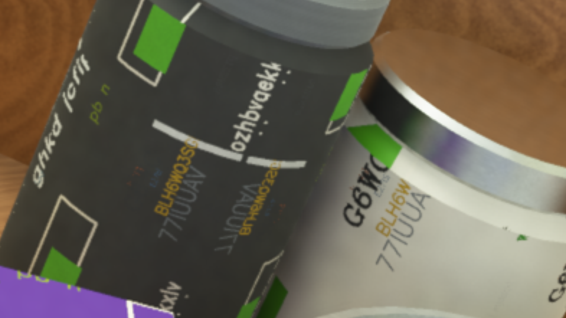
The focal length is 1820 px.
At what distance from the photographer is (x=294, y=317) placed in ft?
1.71

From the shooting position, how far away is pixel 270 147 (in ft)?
1.56

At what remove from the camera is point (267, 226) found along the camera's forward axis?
493 millimetres

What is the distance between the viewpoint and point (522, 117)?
515 mm

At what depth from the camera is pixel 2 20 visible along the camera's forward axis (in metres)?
0.60

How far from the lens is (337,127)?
0.49 meters

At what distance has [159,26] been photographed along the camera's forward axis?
0.47 metres
